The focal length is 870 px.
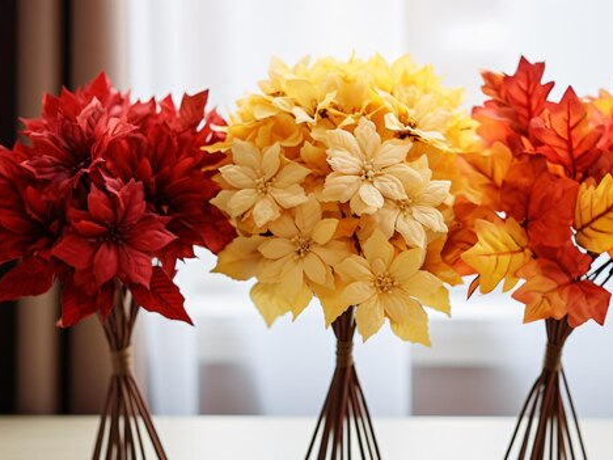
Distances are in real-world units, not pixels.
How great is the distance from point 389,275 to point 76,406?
0.77m

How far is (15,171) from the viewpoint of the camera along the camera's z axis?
79 centimetres

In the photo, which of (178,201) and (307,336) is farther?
(307,336)

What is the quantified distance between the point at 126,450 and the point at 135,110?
338mm

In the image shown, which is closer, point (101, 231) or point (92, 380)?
point (101, 231)

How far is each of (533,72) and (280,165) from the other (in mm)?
244

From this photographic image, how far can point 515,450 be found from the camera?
3.78 ft

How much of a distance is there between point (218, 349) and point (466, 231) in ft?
2.30

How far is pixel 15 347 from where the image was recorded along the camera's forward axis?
1.36 metres

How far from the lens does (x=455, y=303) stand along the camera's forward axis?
1377 mm

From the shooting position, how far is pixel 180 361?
53.6 inches

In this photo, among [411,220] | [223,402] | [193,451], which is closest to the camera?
[411,220]

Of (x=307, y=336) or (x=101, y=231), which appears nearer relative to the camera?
(x=101, y=231)

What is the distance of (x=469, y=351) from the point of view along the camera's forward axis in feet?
4.52

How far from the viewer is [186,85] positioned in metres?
1.33

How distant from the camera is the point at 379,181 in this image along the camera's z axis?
0.73 meters

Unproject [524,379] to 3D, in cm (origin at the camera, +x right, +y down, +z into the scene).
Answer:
(34, 23, 133)

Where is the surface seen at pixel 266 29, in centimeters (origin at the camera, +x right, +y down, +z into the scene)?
(-6, -30, 131)

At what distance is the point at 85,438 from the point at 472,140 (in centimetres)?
71

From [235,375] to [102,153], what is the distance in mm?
702

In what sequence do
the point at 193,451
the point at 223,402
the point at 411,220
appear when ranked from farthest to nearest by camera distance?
the point at 223,402 → the point at 193,451 → the point at 411,220

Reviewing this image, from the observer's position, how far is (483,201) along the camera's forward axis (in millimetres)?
787

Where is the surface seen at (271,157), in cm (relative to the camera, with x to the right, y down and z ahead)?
(-3, -6, 76)
